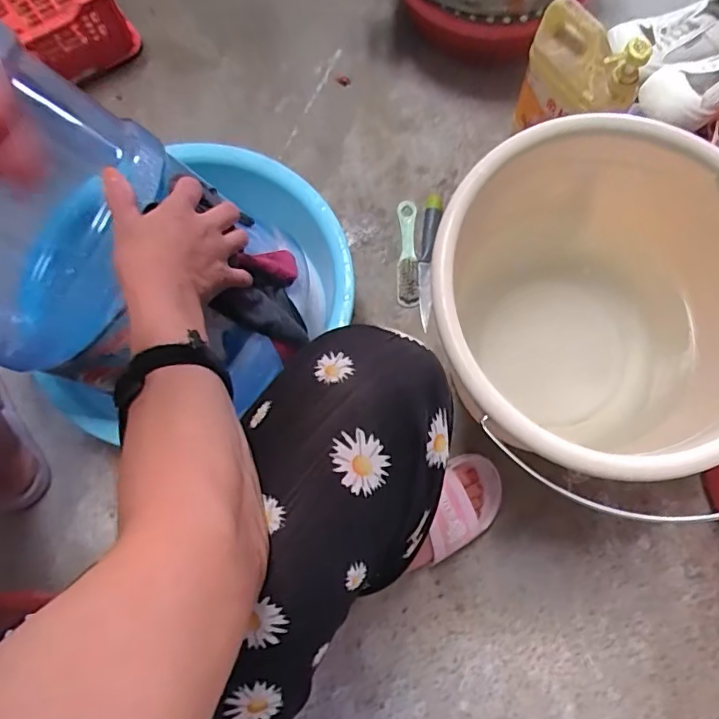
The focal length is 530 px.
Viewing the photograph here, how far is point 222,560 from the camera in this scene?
0.738ft

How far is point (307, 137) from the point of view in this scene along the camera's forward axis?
848mm

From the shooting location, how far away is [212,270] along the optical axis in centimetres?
45.4

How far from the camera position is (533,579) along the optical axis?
0.649 meters

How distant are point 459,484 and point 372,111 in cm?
57.4

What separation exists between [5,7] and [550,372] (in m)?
1.017

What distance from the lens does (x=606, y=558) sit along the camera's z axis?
0.648 m

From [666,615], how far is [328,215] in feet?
2.159

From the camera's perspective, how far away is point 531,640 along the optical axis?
63.4cm

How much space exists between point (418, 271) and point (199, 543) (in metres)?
0.593

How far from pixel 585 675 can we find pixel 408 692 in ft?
0.719

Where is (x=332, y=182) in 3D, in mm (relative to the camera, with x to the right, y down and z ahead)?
(-35, -264, 814)

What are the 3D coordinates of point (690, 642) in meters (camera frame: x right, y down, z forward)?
(0.418, 0.357, 0.618)

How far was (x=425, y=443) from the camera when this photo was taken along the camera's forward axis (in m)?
0.301

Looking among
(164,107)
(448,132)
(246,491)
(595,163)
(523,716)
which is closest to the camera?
(246,491)

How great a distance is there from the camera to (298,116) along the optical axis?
858 millimetres

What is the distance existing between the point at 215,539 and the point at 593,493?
1.930ft

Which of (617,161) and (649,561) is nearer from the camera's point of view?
(617,161)

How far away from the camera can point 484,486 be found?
0.662 metres

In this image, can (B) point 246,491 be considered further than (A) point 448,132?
No

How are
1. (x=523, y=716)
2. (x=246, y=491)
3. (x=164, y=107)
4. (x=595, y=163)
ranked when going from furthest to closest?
(x=164, y=107), (x=523, y=716), (x=595, y=163), (x=246, y=491)

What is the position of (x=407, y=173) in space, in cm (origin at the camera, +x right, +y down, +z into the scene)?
(7.6, -27.7, 79.9)

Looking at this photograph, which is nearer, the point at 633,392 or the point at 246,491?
the point at 246,491
